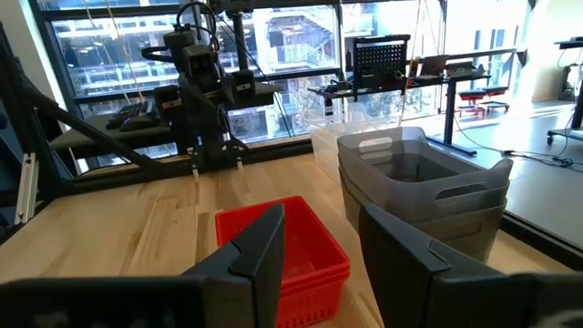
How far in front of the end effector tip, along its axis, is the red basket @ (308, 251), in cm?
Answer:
22.1
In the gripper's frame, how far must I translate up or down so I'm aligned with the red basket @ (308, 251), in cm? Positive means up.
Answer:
-18.2
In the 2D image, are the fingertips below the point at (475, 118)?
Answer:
yes
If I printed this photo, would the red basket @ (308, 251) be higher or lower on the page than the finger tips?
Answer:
lower
